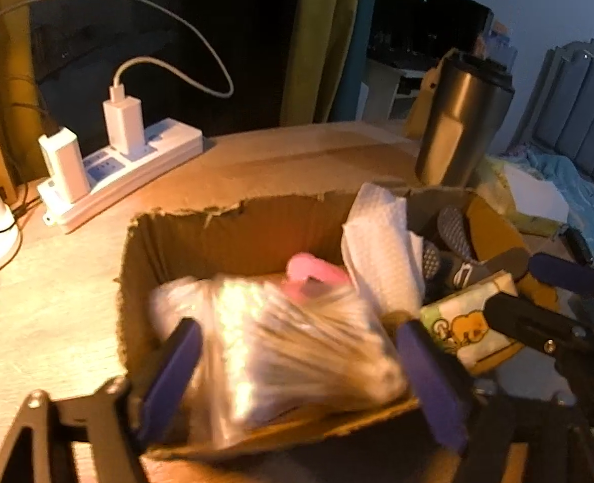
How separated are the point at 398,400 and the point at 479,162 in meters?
0.312

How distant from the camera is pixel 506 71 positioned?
0.241 m

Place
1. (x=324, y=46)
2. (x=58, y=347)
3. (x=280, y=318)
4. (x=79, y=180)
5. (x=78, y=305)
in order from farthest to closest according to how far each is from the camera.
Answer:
(x=324, y=46) > (x=79, y=180) > (x=78, y=305) > (x=58, y=347) > (x=280, y=318)

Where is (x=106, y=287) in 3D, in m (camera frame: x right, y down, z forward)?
(-0.145, 0.035, 0.199)

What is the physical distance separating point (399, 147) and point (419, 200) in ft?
0.767

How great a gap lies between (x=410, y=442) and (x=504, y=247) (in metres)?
0.162

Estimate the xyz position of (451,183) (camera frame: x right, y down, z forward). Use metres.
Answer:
(0.183, -0.070, 0.327)

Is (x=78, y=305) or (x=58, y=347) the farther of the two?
(x=78, y=305)

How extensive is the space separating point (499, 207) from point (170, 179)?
366mm

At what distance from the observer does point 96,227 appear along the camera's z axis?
0.239m

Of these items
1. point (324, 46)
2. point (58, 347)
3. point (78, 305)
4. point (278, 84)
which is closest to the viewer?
point (58, 347)

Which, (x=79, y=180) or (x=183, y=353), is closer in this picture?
(x=183, y=353)

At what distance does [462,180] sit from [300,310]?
0.298 meters

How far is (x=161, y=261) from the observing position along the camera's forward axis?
6.97 inches

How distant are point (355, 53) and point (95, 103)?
0.756 m

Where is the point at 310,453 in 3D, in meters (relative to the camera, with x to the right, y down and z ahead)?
(0.007, 0.119, 0.143)

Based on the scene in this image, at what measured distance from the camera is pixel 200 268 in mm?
194

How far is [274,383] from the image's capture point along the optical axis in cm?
10.2

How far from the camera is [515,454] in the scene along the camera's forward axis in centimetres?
13.7

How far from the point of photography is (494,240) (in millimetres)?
215

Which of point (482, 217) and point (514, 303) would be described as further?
point (482, 217)

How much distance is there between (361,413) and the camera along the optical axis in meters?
0.109

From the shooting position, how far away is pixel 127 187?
0.875 ft
